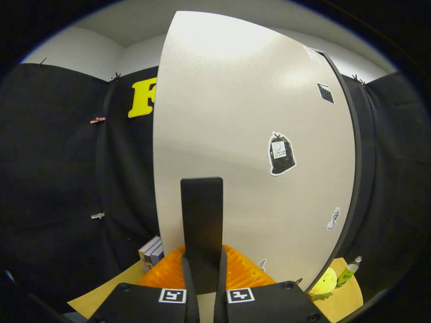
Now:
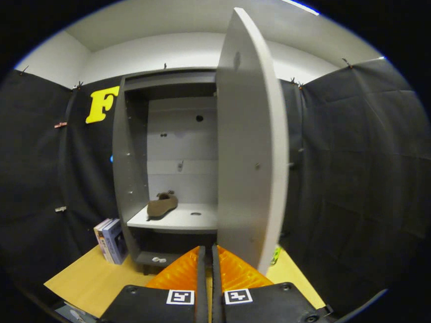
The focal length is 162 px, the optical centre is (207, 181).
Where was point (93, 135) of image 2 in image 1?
[137, 131]
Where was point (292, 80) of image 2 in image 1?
[355, 77]
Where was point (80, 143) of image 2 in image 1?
[122, 140]
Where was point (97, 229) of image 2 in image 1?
[141, 251]
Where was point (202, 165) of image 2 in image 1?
hidden
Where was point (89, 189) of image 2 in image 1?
[134, 194]
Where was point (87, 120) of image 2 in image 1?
[129, 114]
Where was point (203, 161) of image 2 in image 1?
hidden
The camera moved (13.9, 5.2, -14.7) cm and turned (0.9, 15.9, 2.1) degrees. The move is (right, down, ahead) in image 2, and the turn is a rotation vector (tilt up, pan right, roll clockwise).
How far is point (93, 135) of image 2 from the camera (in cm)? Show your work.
Match in image 1: (137, 131)
Lens distortion: too large to triangulate
Estimated depth: about 86.0 cm
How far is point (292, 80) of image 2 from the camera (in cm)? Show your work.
Match in image 1: (355, 77)
Lens distortion: too large to triangulate
Estimated depth: about 81.1 cm
